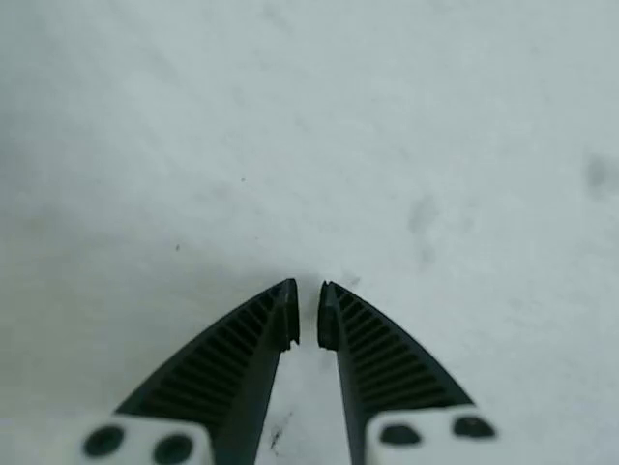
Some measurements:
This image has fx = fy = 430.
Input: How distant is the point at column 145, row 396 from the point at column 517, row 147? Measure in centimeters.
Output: ~11.2 cm
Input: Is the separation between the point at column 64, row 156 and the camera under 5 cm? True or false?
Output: false
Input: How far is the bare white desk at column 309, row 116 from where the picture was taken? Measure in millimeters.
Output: 116 mm or so.
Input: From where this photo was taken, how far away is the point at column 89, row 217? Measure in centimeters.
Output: The depth is 11.7 cm.
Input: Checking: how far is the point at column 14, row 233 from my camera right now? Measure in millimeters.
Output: The point at column 14, row 233 sits about 116 mm away.
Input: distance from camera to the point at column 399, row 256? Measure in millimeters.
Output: Roughly 127 mm from the viewpoint.
